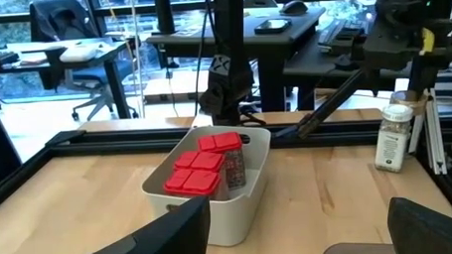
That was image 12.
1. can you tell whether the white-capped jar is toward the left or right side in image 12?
right
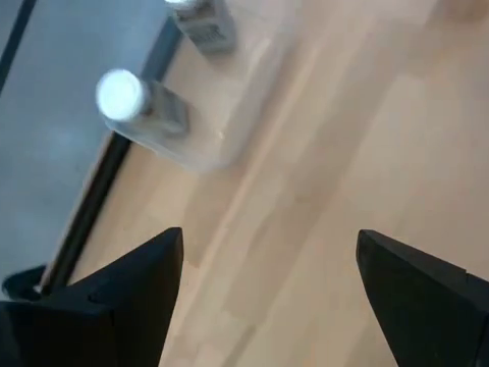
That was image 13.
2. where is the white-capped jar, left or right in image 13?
left
